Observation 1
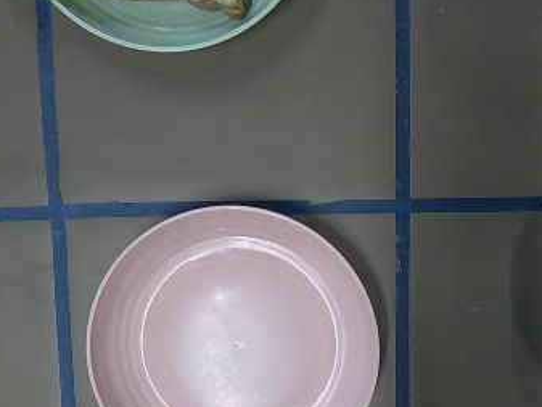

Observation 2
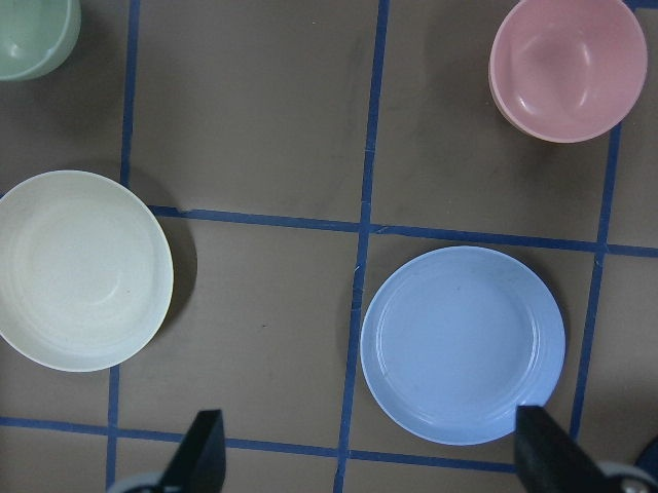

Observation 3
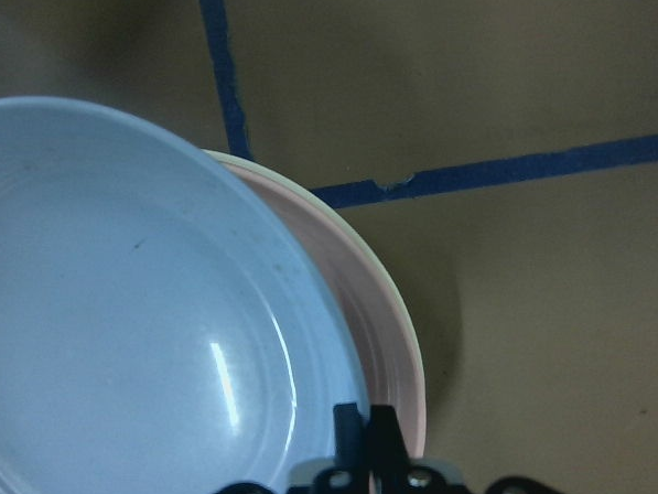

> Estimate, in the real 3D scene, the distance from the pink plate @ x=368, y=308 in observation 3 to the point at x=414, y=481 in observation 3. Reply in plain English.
The 3D distance between the pink plate @ x=368, y=308 in observation 3 and the point at x=414, y=481 in observation 3 comes to 9.6 cm.
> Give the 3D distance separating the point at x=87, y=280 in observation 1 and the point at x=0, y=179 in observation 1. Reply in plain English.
Straight-line distance, the point at x=87, y=280 in observation 1 to the point at x=0, y=179 in observation 1: 9.3 cm.
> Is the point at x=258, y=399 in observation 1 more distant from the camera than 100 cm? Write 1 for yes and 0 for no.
0
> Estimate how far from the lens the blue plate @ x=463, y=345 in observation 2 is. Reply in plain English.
The camera is separated from the blue plate @ x=463, y=345 in observation 2 by 49.1 cm.
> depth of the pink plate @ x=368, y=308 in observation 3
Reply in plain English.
The pink plate @ x=368, y=308 in observation 3 has a depth from the camera of 20.4 cm.
